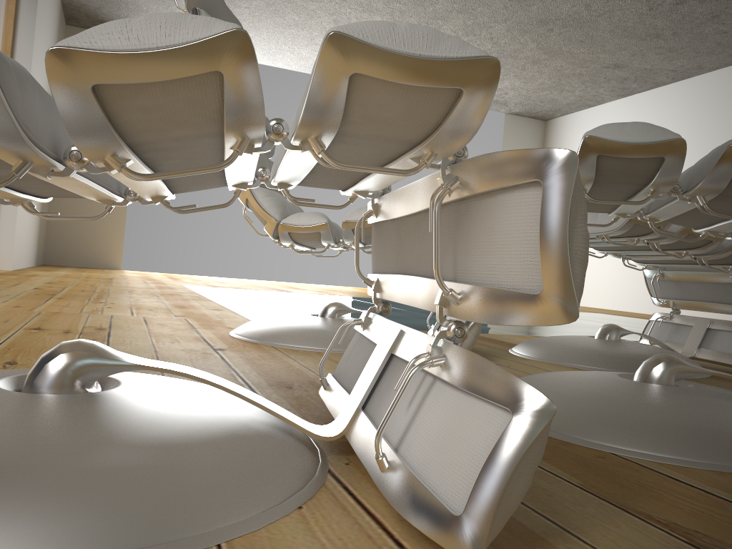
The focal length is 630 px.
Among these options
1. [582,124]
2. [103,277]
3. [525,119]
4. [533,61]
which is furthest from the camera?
[525,119]

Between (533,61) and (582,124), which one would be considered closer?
(533,61)

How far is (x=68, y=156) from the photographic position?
49cm

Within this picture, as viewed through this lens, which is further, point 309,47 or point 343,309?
point 309,47

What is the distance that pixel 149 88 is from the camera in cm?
41

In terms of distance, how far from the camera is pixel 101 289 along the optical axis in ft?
10.6

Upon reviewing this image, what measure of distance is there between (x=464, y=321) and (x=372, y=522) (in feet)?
3.41

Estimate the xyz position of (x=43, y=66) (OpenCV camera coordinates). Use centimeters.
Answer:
(-260, -152, 511)

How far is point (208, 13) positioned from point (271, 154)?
1.64 feet

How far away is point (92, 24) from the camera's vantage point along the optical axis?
6384mm

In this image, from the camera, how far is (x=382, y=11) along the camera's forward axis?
5.47 meters

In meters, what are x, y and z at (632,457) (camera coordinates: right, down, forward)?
(0.33, 0.25, 0.79)

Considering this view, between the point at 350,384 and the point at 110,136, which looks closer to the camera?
the point at 110,136

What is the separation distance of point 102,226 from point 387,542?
6733 mm

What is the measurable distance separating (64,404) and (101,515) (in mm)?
161

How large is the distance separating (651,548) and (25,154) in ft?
1.85

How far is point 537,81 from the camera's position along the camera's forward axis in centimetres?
698

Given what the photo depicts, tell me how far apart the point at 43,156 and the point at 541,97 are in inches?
303

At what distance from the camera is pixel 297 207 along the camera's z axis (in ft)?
6.24

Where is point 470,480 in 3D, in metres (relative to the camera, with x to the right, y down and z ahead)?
(0.07, 0.16, 0.45)

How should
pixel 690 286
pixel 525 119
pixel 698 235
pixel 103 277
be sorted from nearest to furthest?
pixel 698 235
pixel 690 286
pixel 103 277
pixel 525 119

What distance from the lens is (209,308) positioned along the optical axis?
2.57 meters

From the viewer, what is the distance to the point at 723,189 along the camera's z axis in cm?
81
